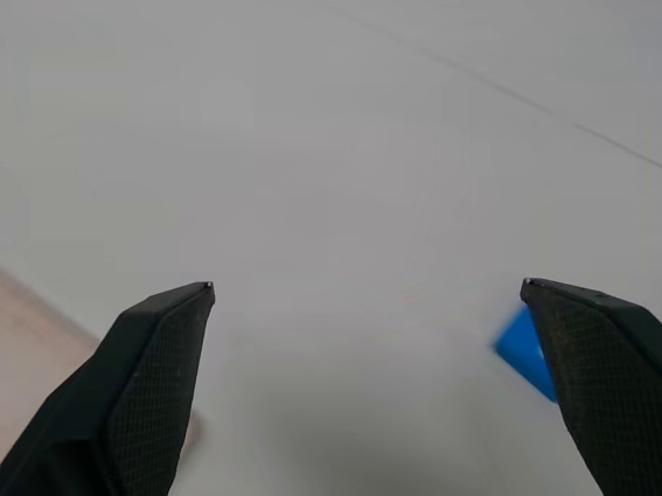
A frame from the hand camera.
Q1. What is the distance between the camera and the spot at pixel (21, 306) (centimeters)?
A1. about 16.7 cm

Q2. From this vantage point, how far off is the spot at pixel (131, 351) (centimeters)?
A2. about 6.6 cm

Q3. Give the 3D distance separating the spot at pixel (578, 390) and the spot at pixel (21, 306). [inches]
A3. about 7.1 in

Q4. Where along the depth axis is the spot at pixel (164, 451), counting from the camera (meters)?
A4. about 0.072 m

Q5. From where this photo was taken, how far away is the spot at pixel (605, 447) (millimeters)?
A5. about 74 mm

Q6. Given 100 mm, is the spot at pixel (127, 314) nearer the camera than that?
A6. yes

